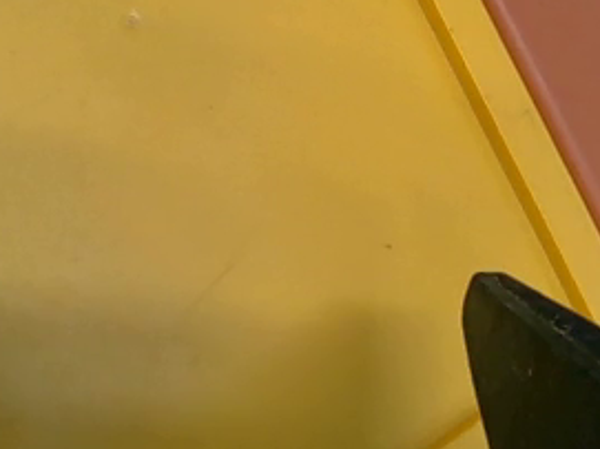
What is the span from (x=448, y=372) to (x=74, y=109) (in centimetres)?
9.1

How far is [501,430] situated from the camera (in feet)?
0.44

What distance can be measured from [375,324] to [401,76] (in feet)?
0.17

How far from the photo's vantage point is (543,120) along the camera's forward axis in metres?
0.20

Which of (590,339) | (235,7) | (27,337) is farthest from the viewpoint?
(235,7)

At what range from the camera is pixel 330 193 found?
0.18 m

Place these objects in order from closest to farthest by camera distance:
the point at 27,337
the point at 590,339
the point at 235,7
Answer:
the point at 590,339, the point at 27,337, the point at 235,7

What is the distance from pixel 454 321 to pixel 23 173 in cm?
9.2

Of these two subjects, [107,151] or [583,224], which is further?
[583,224]

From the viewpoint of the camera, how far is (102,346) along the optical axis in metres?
0.15

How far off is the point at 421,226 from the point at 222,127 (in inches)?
1.85

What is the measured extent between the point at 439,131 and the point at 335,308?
4.6 centimetres

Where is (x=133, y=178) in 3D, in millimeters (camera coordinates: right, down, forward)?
(-31, -9, 161)

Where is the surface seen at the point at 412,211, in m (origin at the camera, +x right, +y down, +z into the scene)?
(0.023, -0.003, 0.183)

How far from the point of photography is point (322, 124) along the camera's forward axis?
17.8 centimetres

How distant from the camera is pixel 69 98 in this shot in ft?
0.52

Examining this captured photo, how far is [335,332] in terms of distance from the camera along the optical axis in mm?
172

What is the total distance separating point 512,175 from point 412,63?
0.108ft

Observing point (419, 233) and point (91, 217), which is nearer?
point (91, 217)

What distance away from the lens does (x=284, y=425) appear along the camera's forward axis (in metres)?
0.17

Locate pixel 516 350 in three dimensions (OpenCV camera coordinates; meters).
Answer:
(0.031, 0.018, 0.127)

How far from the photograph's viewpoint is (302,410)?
0.547 feet

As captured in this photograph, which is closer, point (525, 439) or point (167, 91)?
point (525, 439)
